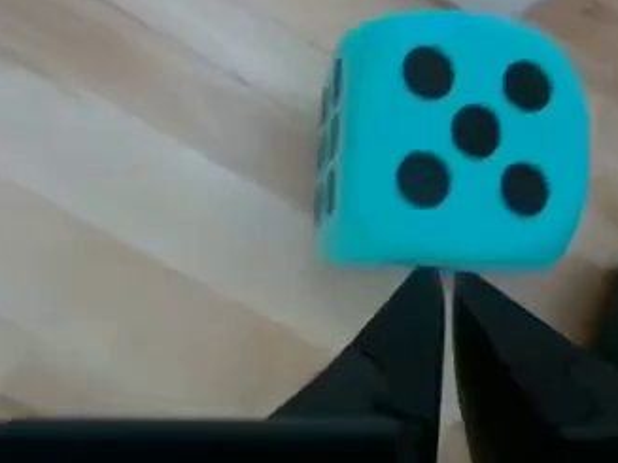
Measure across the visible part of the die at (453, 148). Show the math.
Actual span ≈ 7.9 cm
Endpoints: (448, 266), (460, 11)
Span in the image = sqrt((460 - 448)^2 + (266 - 11)^2) = 255 px
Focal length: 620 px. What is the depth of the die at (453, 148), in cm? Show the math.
Depth = focal length * actual span / span in the image = 620 * 7.9 / 255 = 19.2 cm
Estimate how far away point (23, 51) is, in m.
0.23
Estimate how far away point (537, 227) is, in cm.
18.7
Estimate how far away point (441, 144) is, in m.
0.18
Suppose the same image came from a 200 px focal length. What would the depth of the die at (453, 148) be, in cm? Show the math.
Depth = focal length * actual span / span in the image = 200 * 7.9 / 255 = 6.2 cm
